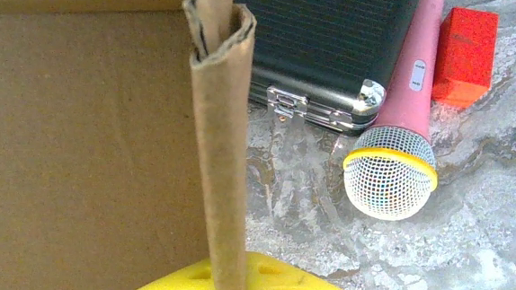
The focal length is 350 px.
If the picture were flipped upside down, would the pink-handled microphone be below the small red block at (467, 42)?
No.
If this photo were cropped to just its right half, would most of the pink-handled microphone survive the crop?
Yes.
